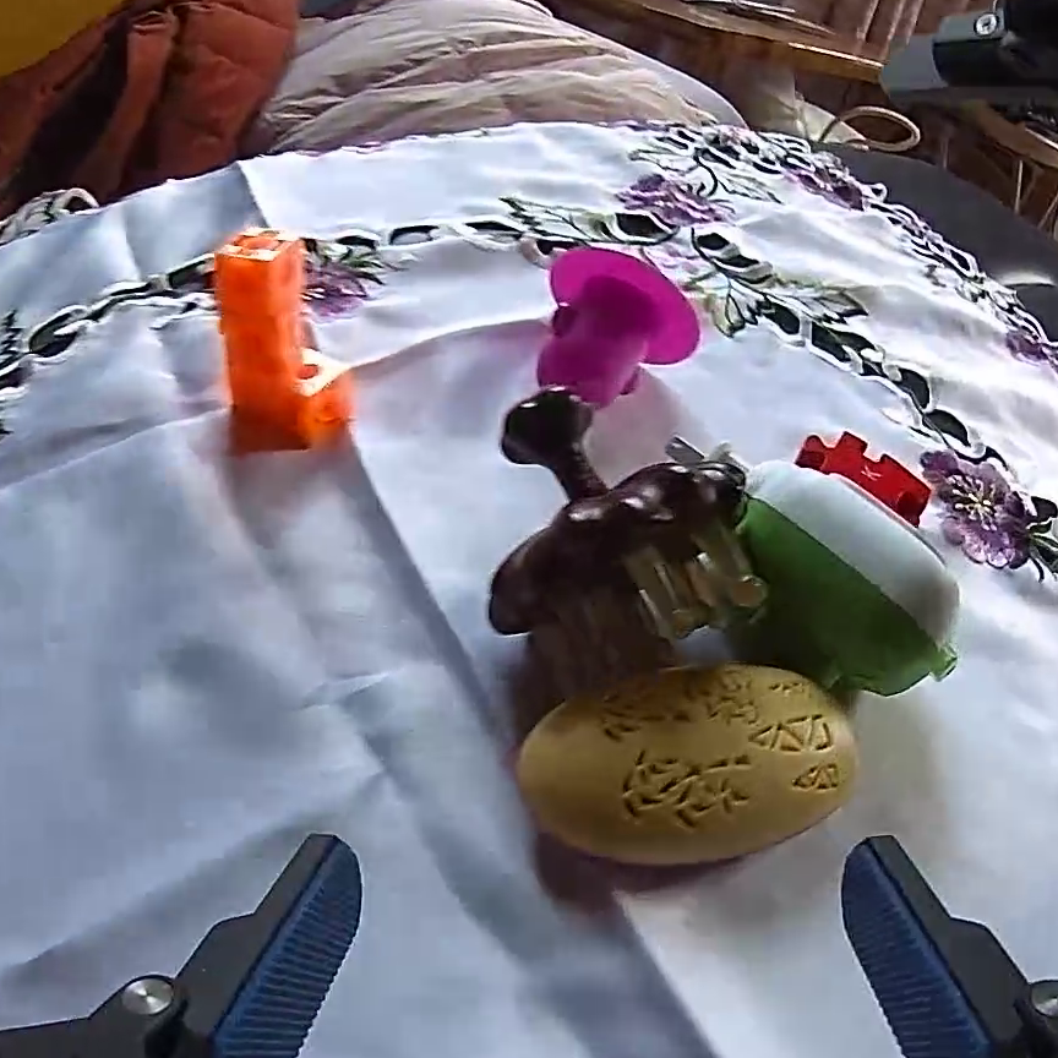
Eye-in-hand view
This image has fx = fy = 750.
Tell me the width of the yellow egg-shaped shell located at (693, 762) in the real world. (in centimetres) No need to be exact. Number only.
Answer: 4
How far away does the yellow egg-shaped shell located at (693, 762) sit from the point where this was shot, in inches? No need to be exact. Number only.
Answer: 6
